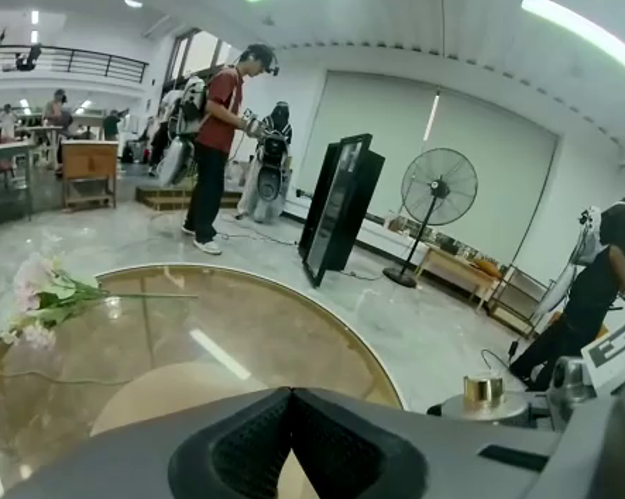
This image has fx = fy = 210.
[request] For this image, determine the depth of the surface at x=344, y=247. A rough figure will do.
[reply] Looks like 184 centimeters.
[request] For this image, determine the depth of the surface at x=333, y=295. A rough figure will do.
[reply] Looks like 146 centimeters.
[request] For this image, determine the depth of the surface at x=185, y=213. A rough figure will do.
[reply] Looks like 230 centimeters.
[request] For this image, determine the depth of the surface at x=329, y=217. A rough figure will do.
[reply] Looks like 150 centimeters.
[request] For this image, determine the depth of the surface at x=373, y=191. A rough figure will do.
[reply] Looks like 172 centimeters.
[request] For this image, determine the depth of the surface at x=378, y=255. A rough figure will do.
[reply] Looks like 300 centimeters.
